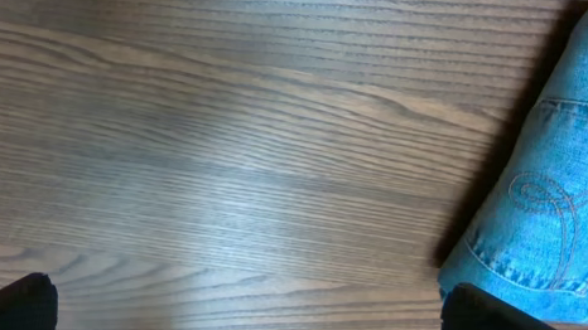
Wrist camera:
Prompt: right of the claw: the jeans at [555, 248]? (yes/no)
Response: Yes.

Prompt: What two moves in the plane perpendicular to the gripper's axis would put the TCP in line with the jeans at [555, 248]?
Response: Right by 20.7 centimeters, down by 10.8 centimeters.

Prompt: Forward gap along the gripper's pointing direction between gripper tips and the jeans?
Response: 15.0 centimeters.

